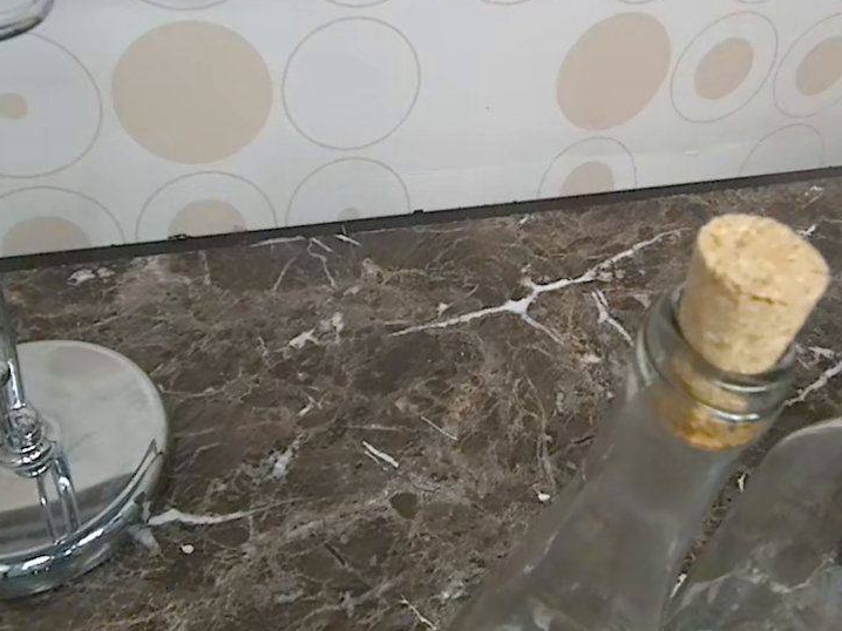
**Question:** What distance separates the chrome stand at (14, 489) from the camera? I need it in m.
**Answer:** 0.41 m

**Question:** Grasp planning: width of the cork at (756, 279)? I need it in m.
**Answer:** 0.02 m

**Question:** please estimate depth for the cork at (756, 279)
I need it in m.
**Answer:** 0.13 m

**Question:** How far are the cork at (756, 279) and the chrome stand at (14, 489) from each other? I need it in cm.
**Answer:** 42 cm

